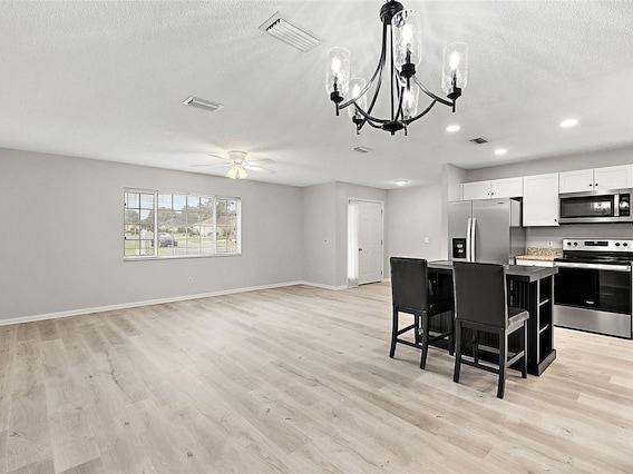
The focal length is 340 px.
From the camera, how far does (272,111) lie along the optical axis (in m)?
3.48

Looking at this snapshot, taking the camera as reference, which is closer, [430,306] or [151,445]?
[151,445]

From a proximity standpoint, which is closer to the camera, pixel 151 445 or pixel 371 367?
pixel 151 445

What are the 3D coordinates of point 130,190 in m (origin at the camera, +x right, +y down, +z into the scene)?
(-3.28, -0.82, 6.19)

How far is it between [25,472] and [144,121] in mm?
3193

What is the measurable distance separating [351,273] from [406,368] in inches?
201

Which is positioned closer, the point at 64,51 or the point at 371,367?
the point at 64,51

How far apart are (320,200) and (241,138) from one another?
394 centimetres

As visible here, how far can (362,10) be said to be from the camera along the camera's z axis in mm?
1887

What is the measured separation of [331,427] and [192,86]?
9.44 feet

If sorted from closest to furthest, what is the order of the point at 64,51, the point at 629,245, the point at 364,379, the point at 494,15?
1. the point at 494,15
2. the point at 64,51
3. the point at 364,379
4. the point at 629,245

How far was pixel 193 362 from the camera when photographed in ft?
11.4

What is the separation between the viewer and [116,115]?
11.9 ft

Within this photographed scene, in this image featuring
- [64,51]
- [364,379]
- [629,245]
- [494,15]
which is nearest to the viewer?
[494,15]

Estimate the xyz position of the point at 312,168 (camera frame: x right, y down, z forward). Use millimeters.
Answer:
(-64, -1272, 6329)

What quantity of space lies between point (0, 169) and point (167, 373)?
4.19 meters

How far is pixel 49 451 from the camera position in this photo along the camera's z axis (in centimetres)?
213

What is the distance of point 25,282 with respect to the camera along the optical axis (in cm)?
518

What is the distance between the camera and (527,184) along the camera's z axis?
5062 mm

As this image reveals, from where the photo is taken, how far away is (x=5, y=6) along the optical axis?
1.93m

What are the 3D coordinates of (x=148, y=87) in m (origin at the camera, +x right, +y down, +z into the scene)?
(-1.42, -1.27, 2.95)

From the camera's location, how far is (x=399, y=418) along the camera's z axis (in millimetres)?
2352

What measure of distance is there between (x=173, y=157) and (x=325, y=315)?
350 centimetres
